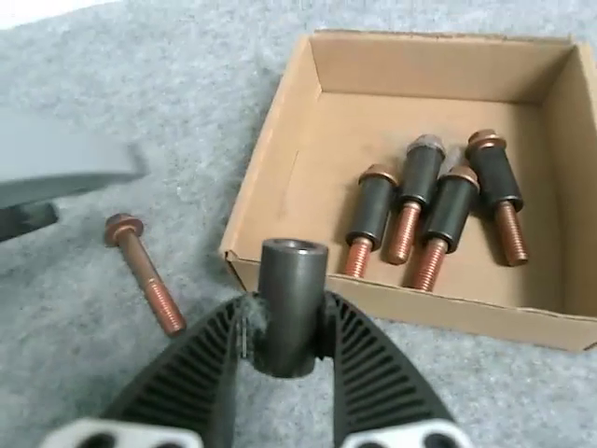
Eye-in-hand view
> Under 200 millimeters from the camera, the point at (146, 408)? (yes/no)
Yes
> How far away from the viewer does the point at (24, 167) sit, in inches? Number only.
4
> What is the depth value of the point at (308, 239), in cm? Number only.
21
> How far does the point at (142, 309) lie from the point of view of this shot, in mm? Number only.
199
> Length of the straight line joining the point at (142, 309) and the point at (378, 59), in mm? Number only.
187
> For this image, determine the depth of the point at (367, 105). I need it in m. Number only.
0.26
